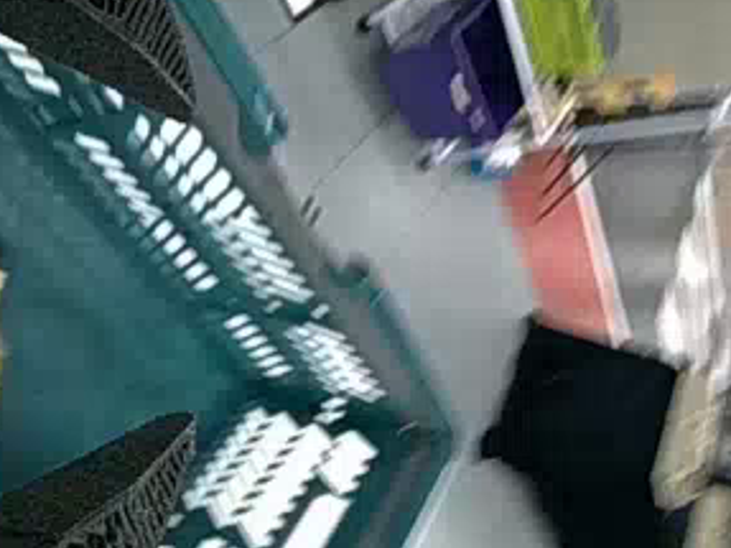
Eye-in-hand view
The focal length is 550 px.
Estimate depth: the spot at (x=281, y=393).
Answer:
53.6 cm
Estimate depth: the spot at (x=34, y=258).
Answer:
42.5 cm
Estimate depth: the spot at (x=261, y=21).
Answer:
158.2 cm
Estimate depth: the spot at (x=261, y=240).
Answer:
35.6 cm
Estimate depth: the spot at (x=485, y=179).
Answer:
238.4 cm
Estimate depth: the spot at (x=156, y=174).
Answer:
36.1 cm
